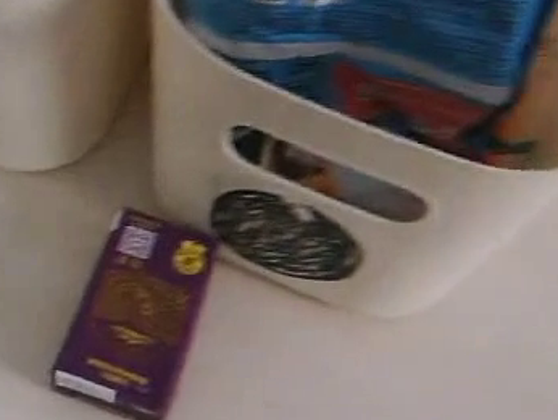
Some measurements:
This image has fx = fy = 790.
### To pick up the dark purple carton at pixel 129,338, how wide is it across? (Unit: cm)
approximately 5.0 cm

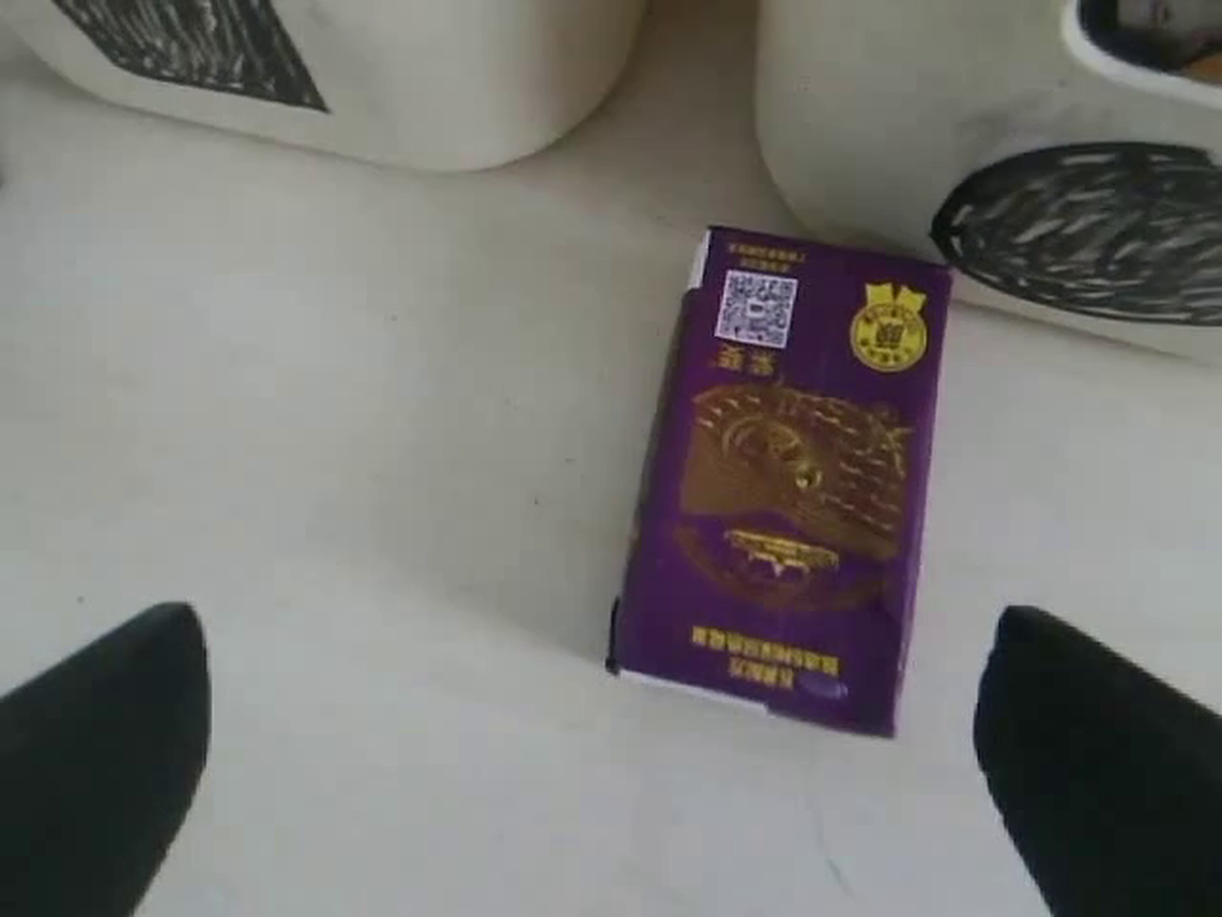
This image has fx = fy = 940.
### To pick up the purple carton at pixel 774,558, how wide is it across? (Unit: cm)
approximately 4.9 cm

